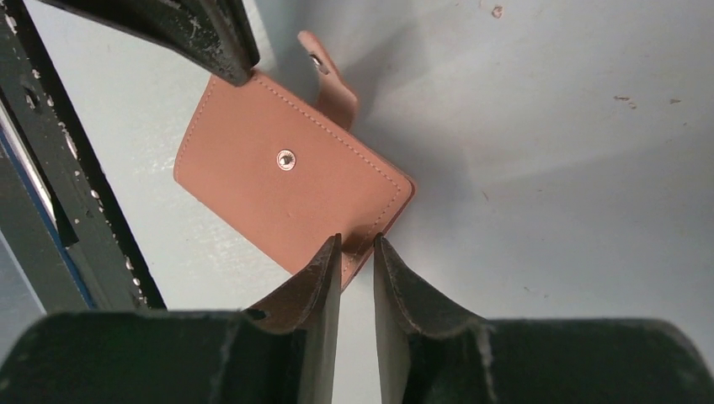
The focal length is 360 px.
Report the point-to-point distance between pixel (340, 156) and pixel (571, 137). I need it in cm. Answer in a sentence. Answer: The distance from pixel (340, 156) to pixel (571, 137) is 9.2 centimeters.
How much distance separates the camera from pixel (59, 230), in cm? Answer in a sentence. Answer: From where the picture was taken, pixel (59, 230) is about 26.3 centimeters away.
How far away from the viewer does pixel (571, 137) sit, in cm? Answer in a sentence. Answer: Pixel (571, 137) is at a depth of 14.3 centimeters.
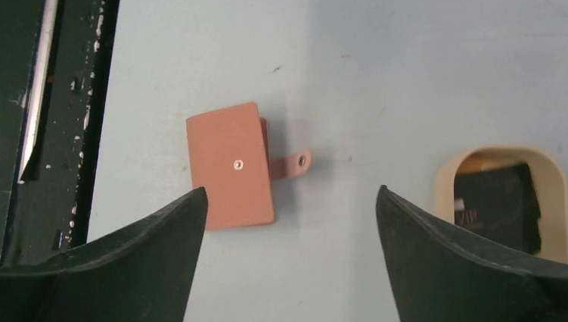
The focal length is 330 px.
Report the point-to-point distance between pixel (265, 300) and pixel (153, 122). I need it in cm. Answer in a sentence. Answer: The distance from pixel (265, 300) to pixel (153, 122) is 20.4 centimeters.
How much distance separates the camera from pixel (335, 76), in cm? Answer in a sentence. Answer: From where the picture was taken, pixel (335, 76) is about 32.6 centimeters away.
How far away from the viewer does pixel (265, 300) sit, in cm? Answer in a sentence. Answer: Pixel (265, 300) is at a depth of 30.7 centimeters.
